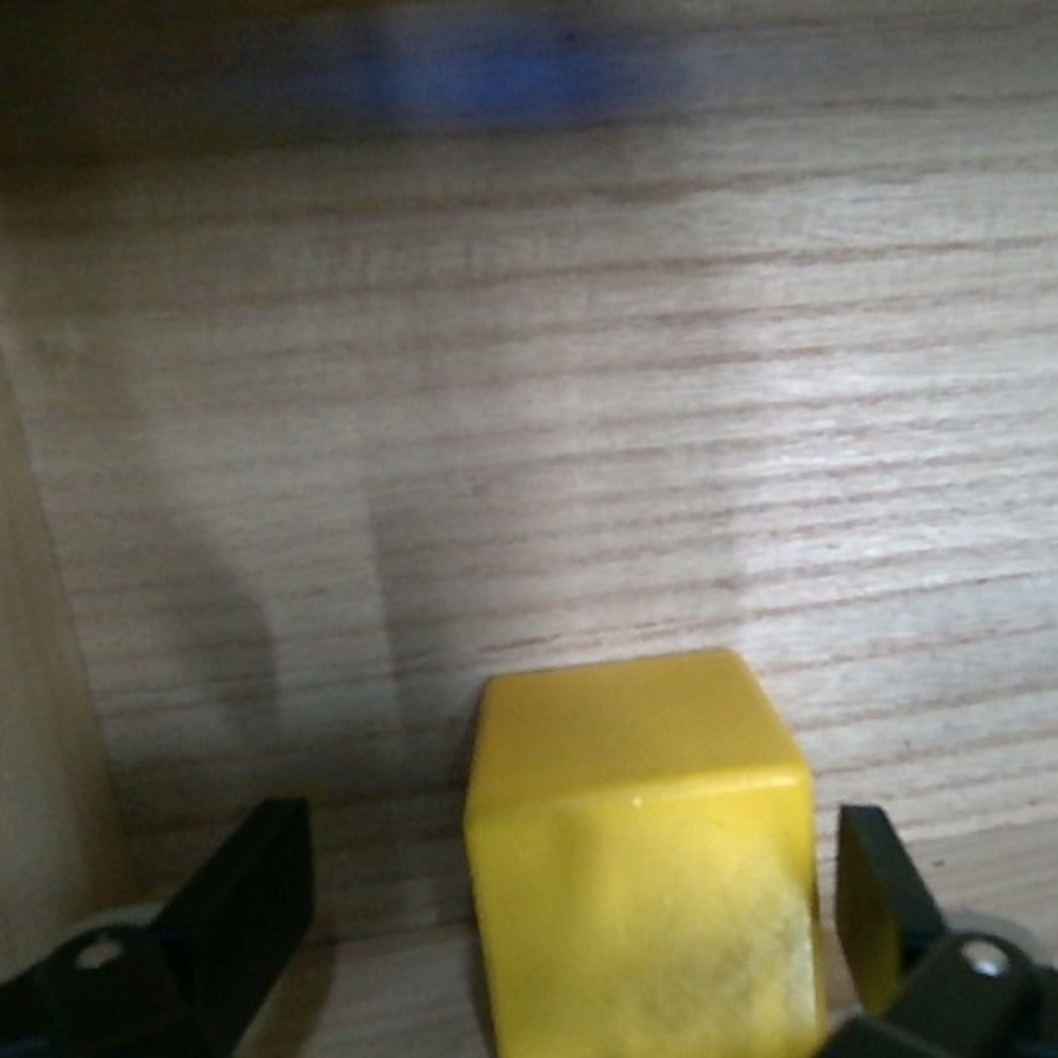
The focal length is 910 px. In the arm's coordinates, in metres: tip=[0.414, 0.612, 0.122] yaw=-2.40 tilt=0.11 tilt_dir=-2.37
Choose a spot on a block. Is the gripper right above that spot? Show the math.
Block: at (638, 859)
Where the gripper would land: (583, 828)
Offset right in the image ≈ 0.007 m
Offset up in the image ≈ 0.012 m (as if seen from straight overhead; perspective puts the point's pixel below the landing spot)
Image right, in the arm's axes = (cos(yaw), sin(yaw)) = (cos(-2.40), sin(-2.40)) = (-0.737, -0.675)
Image up, in the arm's axes = (-sin(yaw), cos(yaw)) = (0.675, -0.737)
Move = offset right × image right + offset up × image up = 0.007 × (-0.737, -0.675) + 0.012 × (0.675, -0.737) = (0.003, -0.014) m
New position = tip + move = (0.414, 0.612) + (0.003, -0.014) = (0.417, 0.598) m
Length of the move = √(0.003² + (-0.014)²) = 0.014 m
Lined up (within 0.02 m)? 0.014 < 0.02, so yes
